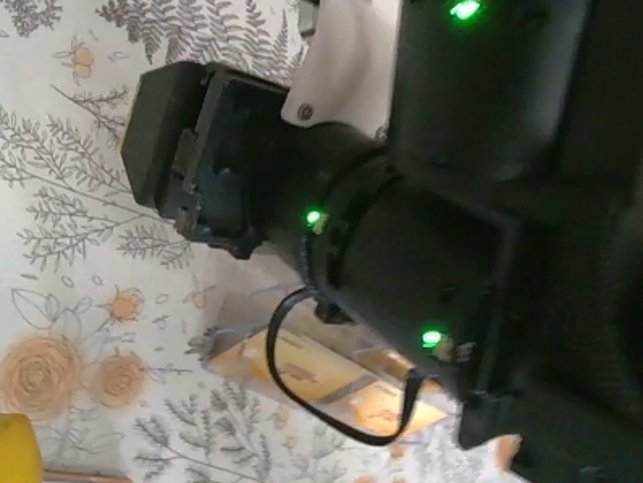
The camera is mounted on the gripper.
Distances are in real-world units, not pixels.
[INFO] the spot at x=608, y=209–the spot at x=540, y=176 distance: 1.7 centimetres
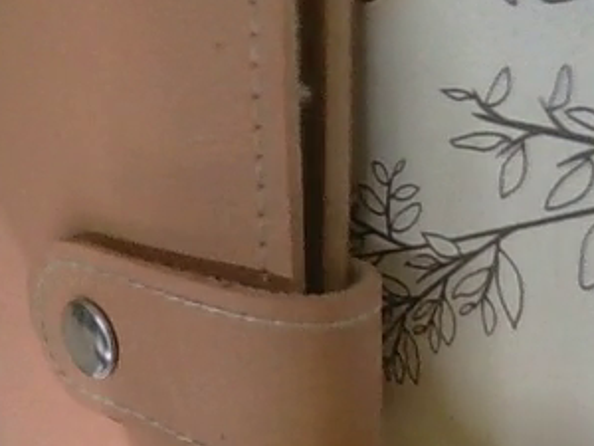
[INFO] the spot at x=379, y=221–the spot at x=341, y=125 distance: 1.3 centimetres
